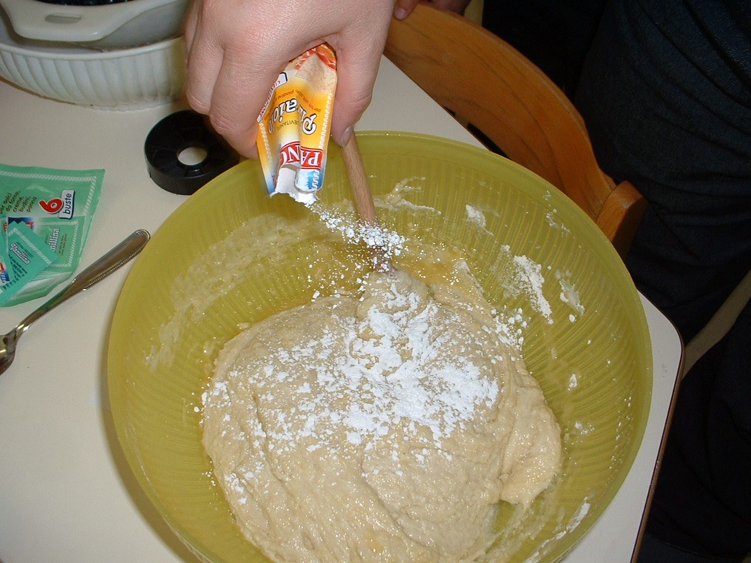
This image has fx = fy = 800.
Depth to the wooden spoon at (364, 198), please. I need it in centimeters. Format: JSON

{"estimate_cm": 50.2}

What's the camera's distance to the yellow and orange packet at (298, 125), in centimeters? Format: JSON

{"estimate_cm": 42.9}

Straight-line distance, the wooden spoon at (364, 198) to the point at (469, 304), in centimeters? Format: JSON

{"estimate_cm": 11.2}

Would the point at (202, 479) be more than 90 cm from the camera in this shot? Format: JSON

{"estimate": false}

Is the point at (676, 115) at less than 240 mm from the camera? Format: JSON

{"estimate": false}

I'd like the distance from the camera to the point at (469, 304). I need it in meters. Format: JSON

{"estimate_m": 0.553}

